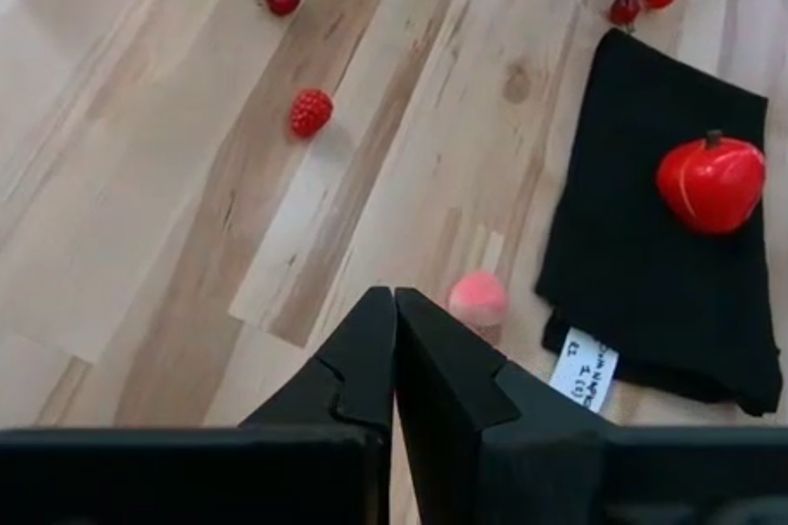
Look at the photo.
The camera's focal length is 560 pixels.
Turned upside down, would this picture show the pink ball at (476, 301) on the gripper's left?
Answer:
Yes.
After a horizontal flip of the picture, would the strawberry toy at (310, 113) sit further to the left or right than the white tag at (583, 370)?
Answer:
Right.
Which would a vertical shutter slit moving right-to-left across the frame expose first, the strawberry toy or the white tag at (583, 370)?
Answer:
The white tag.
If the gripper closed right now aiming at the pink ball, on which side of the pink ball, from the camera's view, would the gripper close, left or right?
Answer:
Left.
